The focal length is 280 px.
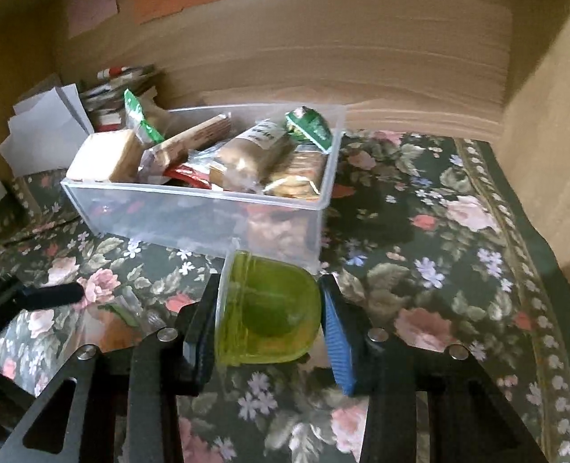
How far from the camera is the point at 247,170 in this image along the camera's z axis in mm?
180

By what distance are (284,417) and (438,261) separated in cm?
15.7

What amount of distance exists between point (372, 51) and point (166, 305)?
343mm

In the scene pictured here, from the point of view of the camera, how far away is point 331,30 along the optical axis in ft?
0.856

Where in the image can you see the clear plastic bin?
[171, 215]

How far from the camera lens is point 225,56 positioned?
0.313m

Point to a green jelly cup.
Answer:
(267, 313)

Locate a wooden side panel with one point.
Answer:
(568, 143)

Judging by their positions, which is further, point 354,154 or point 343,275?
point 354,154

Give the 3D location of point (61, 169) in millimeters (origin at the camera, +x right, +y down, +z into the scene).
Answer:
(-325, -87, 299)

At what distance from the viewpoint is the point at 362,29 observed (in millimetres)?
251

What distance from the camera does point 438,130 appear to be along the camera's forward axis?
313 mm

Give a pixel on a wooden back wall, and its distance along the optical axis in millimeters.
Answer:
[367,36], 256 millimeters

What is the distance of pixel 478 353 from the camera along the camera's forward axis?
13.3 cm

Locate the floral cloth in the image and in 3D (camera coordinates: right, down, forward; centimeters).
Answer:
[434,259], at (11.8, 2.3, 19.4)

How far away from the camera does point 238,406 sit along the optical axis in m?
0.133

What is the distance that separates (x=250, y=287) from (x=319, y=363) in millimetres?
84

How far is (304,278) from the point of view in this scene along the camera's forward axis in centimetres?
10.5

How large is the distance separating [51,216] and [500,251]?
1.716ft

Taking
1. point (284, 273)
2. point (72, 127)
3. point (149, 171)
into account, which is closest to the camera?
point (284, 273)

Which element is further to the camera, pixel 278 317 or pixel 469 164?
pixel 469 164

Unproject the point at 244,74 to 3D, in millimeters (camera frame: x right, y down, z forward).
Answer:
(-53, -212, 329)
